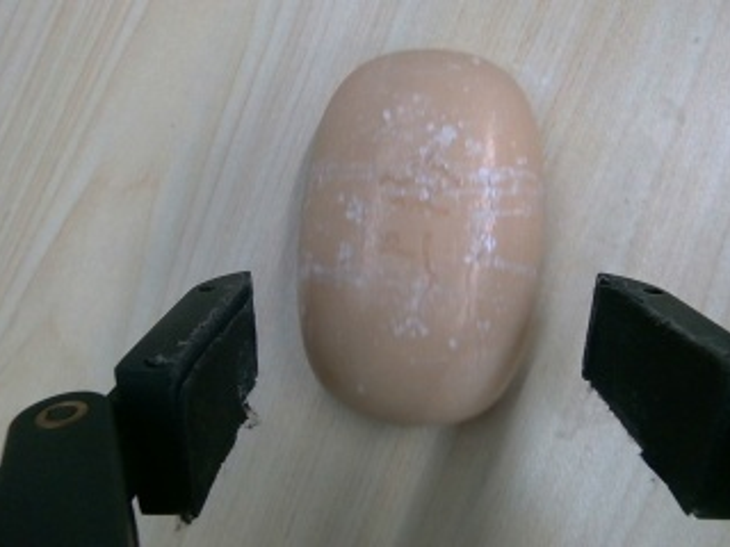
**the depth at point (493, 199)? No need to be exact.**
Close to 11 cm.

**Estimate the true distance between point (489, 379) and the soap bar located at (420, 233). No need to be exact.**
Roughly 4 cm.

